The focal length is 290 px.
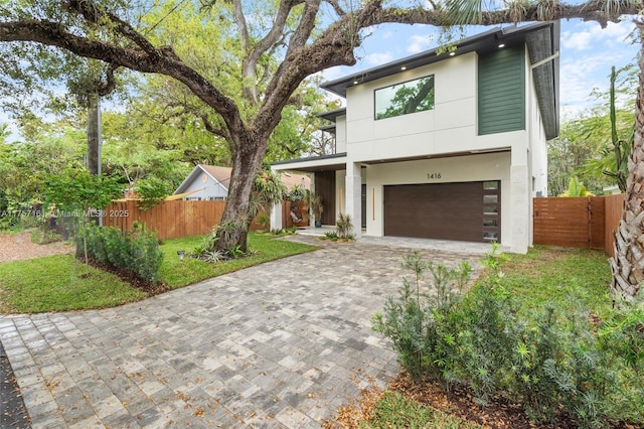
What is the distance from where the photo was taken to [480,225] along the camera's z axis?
1041cm

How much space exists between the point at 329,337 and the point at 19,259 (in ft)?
33.6

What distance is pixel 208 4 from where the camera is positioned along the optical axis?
28.2ft

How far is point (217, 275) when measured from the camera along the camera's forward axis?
261 inches

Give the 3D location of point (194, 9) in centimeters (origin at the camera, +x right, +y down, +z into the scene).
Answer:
(-434, -698, 977)

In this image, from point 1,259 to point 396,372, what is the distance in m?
11.7

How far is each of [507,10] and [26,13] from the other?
9451mm

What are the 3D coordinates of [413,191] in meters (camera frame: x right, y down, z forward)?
(3.79, -0.94, 11.95)

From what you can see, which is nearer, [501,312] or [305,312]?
[501,312]

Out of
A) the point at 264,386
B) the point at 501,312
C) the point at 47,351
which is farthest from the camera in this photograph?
the point at 47,351

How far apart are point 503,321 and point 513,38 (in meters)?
9.06

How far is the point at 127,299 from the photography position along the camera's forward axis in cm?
506

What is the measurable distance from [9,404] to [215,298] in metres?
2.75

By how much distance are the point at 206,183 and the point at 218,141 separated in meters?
3.12

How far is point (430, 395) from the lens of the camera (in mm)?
2479

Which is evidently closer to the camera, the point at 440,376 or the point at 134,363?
the point at 440,376

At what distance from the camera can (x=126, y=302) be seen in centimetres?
498

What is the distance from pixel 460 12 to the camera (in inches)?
187

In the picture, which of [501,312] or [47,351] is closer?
[501,312]

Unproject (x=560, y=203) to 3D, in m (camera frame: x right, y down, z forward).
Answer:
(8.02, -0.35, 9.62)

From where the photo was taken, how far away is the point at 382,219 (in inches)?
501

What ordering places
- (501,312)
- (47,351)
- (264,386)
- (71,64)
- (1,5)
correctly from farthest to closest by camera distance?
(71,64)
(1,5)
(47,351)
(264,386)
(501,312)

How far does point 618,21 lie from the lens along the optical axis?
22.0ft
